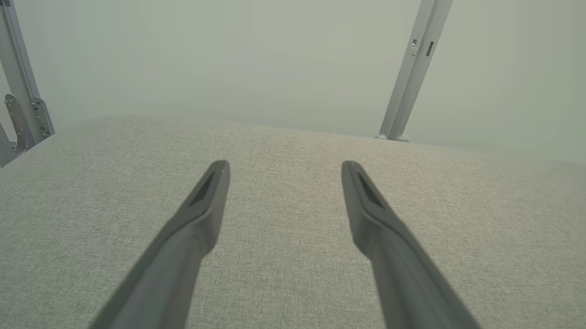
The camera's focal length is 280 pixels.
<question>Work out how far point (x=481, y=230) is from the camera's viewpoint. (Unit: m) Reply in plain English.</question>
<answer>The depth at point (x=481, y=230) is 0.307 m.</answer>
<question>what depth is point (x=386, y=245) at
(Unit: m) Reply in plain English.</question>
<answer>Point (x=386, y=245) has a depth from the camera of 0.073 m.</answer>
<question>distance from camera to point (x=17, y=324) (m)? Reply in plain English.</question>
<answer>The estimated depth of point (x=17, y=324) from the camera is 0.176 m.</answer>
<question>Could you estimate how far point (x=526, y=10) is from the camera (m)? Reply in plain English.</question>
<answer>The estimated depth of point (x=526, y=10) from the camera is 0.652 m.</answer>
<question>From where the camera stands, is point (x=238, y=22) or point (x=276, y=271) closer? Reply in plain English.</question>
<answer>Of point (x=238, y=22) and point (x=276, y=271), the one in front from the camera's view is point (x=276, y=271).</answer>
